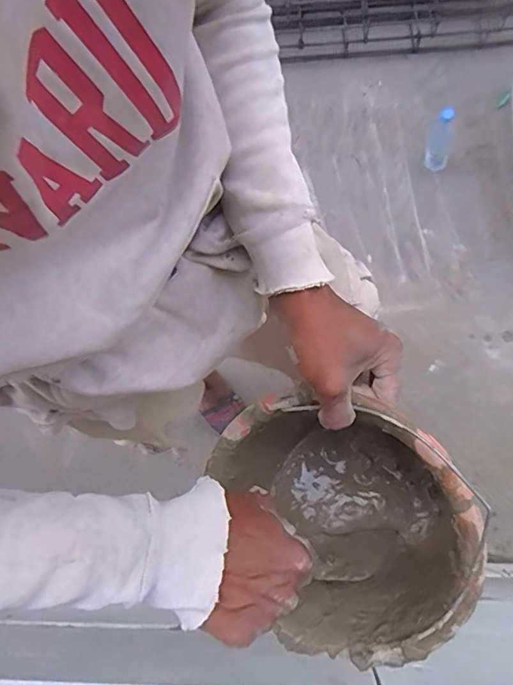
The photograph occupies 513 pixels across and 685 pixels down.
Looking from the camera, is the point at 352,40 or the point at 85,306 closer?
the point at 85,306

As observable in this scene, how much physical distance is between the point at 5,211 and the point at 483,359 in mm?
1437

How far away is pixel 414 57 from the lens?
5.468 ft

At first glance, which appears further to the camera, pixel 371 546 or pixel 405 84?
pixel 405 84

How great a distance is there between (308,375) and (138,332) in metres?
0.154

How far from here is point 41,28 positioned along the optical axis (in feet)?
0.716

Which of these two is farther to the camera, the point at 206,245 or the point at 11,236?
the point at 206,245

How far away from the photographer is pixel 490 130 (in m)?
1.594

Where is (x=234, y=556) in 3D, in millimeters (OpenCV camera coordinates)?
(-16, 158, 371)

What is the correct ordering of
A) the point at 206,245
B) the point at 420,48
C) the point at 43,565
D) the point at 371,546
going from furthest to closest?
the point at 420,48 > the point at 371,546 > the point at 206,245 > the point at 43,565

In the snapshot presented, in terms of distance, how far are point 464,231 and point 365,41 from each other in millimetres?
702

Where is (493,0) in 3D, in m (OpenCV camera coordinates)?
(0.754, -1.082, 1.613)

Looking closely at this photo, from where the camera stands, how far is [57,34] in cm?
22.6

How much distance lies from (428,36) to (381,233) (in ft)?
2.262

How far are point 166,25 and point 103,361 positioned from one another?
26.5 centimetres

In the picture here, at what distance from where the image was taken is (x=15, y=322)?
0.328 metres

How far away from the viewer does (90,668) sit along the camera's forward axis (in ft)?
1.946

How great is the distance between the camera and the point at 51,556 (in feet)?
1.079

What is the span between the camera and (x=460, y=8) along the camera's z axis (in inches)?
63.20

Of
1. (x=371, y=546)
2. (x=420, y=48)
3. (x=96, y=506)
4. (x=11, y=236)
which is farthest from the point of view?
(x=420, y=48)

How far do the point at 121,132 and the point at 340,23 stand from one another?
1656mm

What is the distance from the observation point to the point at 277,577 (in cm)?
37.9

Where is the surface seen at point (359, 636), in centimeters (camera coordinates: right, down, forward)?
(9.4, 26.7, 45.3)
